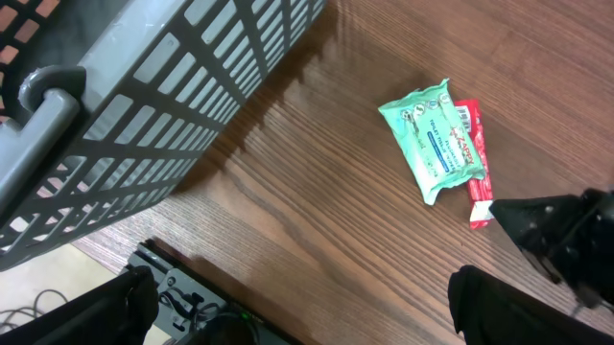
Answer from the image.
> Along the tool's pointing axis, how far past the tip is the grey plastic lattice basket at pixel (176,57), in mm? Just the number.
94
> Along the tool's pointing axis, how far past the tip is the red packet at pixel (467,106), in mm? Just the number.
295
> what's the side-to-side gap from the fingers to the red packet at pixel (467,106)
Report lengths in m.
right: 0.190
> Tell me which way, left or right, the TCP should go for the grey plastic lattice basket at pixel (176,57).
left
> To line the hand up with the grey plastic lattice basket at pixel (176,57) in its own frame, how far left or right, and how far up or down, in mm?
left: 65 / up: 56
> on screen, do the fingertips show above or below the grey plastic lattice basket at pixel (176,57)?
below
